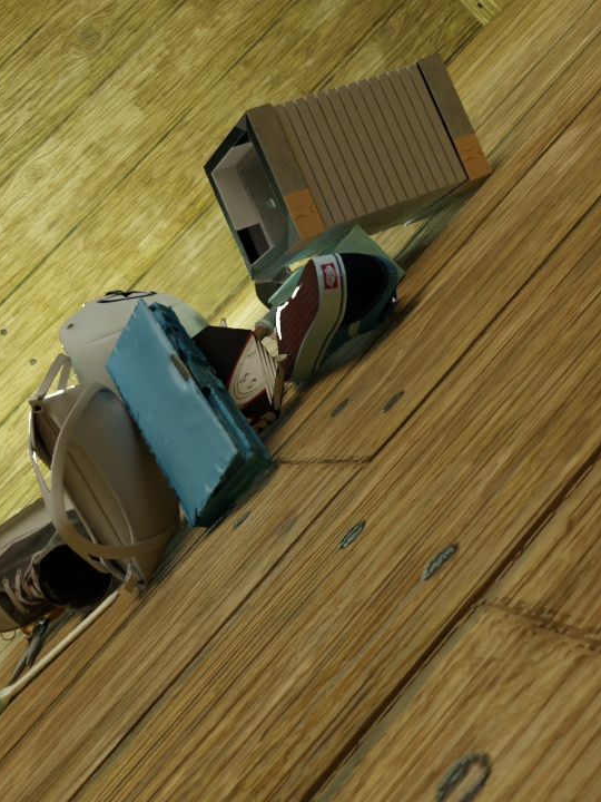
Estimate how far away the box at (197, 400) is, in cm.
92.3
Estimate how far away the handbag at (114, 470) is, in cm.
91.1
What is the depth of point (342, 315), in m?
0.95
